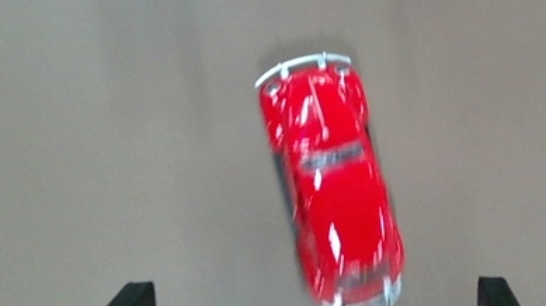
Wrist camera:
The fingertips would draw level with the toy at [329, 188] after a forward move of 6.3 cm.
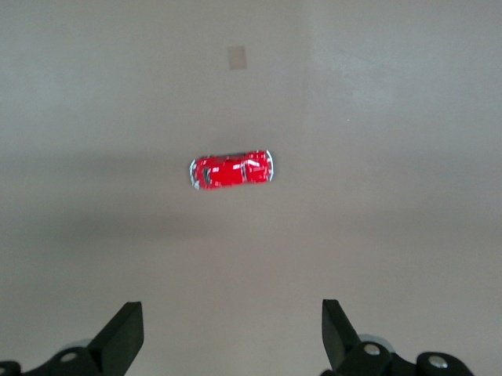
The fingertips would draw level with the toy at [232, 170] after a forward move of 26.3 cm.
